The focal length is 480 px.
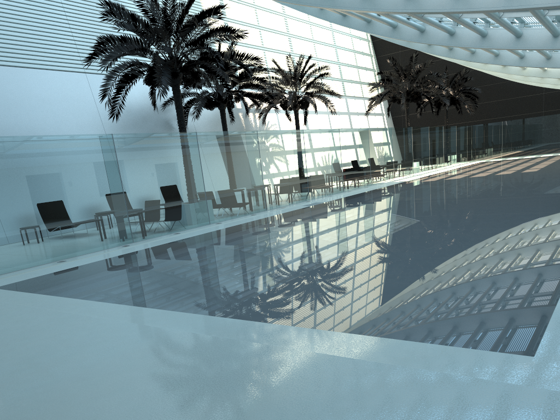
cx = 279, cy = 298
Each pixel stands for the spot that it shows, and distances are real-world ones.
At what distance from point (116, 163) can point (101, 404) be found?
944cm

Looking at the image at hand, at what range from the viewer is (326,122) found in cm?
3222

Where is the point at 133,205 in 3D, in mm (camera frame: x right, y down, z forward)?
(-3696, -2359, 12047)

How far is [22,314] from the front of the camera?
20.7 feet

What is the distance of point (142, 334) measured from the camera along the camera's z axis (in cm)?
492

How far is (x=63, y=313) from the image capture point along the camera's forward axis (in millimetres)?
6121

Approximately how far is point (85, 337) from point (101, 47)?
10.8 m

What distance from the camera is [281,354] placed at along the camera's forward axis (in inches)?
157

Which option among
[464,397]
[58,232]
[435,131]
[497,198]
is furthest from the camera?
[435,131]

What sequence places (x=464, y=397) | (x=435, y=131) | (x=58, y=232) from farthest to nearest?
1. (x=435, y=131)
2. (x=58, y=232)
3. (x=464, y=397)

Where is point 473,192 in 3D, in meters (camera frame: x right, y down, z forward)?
(6.14, -3.36, 15.10)

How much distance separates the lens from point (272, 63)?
28195mm

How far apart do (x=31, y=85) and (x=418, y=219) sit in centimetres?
1433

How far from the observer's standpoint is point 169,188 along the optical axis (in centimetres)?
1294

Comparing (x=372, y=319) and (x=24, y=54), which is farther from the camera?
(x=24, y=54)

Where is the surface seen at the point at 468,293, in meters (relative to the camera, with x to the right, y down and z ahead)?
(2.04, -0.05, 5.15)

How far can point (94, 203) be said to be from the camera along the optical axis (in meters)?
11.2

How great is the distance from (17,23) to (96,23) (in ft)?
11.1

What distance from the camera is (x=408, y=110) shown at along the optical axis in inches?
1137

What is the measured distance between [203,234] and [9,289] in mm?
5327

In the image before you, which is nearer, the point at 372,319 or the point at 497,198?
the point at 372,319

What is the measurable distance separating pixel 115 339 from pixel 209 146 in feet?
34.2
